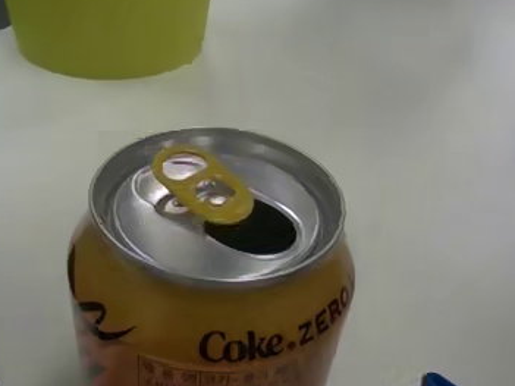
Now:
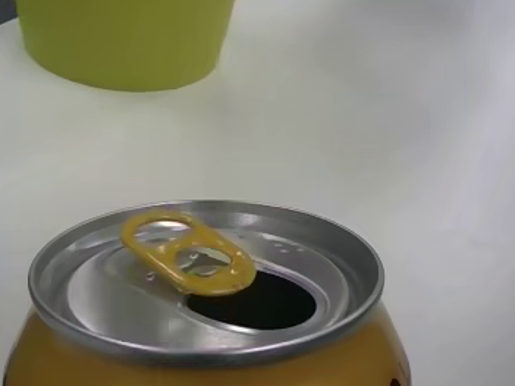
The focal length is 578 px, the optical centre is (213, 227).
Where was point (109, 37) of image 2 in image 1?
[93, 29]
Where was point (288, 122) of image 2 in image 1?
[271, 96]
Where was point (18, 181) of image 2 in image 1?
[12, 162]
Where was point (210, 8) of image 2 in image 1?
out of view
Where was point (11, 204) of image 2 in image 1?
[5, 182]
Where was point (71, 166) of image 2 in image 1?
[62, 147]
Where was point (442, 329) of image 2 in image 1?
[420, 265]
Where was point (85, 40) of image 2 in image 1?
[72, 34]
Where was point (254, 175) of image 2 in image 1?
hidden
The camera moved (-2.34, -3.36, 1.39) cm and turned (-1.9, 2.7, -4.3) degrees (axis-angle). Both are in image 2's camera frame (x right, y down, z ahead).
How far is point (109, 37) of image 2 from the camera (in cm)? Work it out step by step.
In image 1: (93, 29)
Lens distortion: small
With the camera's turn undone = (93, 29) rotated by (1.9, -2.7, 4.3) degrees = (79, -5)
Parallax in y = -5 - 37 = -42 px
Pixels from centre = -5 - 227 = -232 px
Depth = (focal length × move down - pixels from centre × move ahead) / parallax = (578 × (-3.36) - (-232) × 1.39) / (-42) = (-1942.08 - (-322.48)) / (-42) = -1619.6 / (-42) = 38.6 cm
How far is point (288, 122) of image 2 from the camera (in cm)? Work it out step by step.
In image 1: (271, 96)
Lens distortion: small
With the camera's turn undone = (271, 96) rotated by (1.9, -2.7, 4.3) degrees = (254, 80)
Parallax in y = 80 - 122 = -42 px
Pixels from centre = 80 - 227 = -147 px
Depth = (focal length × move down - pixels from centre × move ahead) / parallax = (578 × (-3.36) - (-147) × 1.39) / (-42) = (-1942.08 - (-204.33)) / (-42) = -1737.75 / (-42) = 41.4 cm
